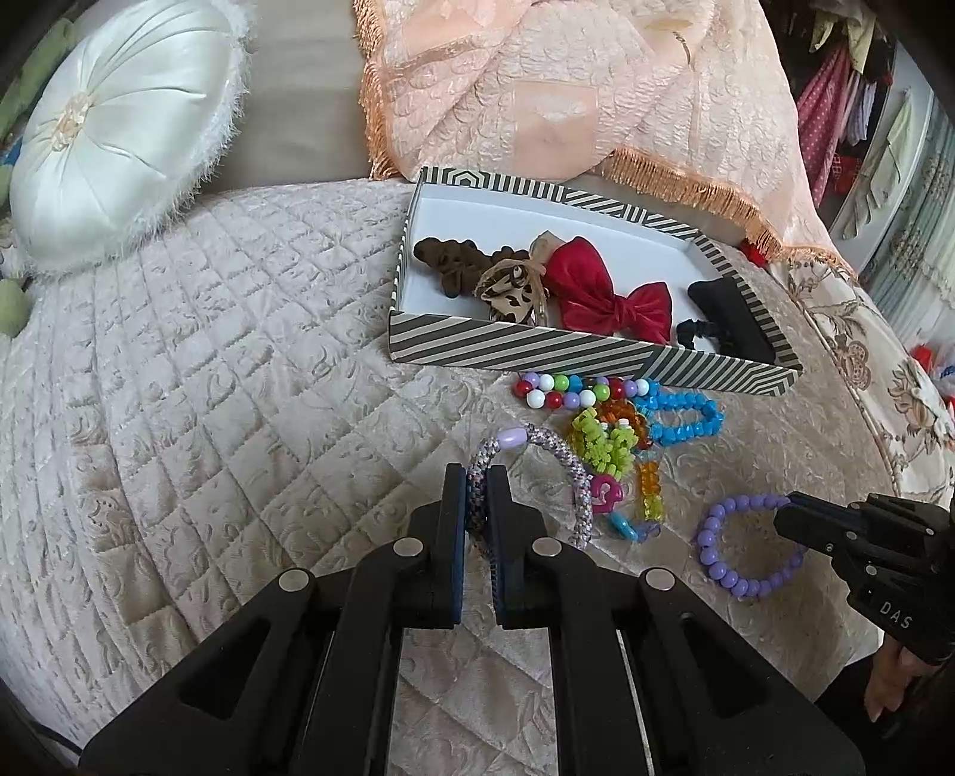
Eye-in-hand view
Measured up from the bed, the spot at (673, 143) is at 12.4cm.
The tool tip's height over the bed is 2.9cm.
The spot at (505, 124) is 8.3cm above the bed.
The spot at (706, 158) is 12.5cm above the bed.
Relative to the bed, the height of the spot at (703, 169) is 10.6cm.
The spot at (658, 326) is 1.7cm above the bed.
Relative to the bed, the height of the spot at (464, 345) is 2.0cm.
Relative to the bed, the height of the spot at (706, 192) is 7.6cm.
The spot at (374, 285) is 0.0cm above the bed.
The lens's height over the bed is 15.1cm.
